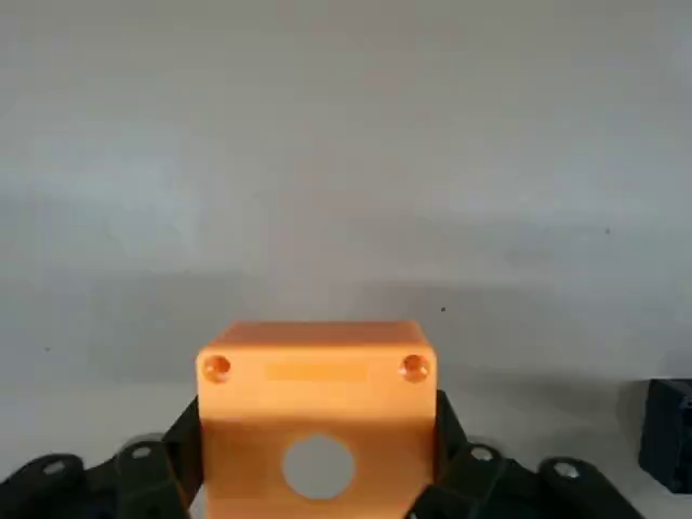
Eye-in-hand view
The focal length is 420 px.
Give the depth of the orange button box at pixel (317, 406) relative to the camera. I need it in centimetres. Answer: 12.2 centimeters
Give the depth of the spot at (436, 340) relative to the camera. I need it in centimetres. Answer: 32.3 centimeters
Give the depth of the spot at (546, 293) relative to the camera. I need it in centimetres. Answer: 32.2 centimeters
Give the depth of the spot at (205, 315) relative to the camera. I need it in centimetres. Answer: 31.4 centimeters
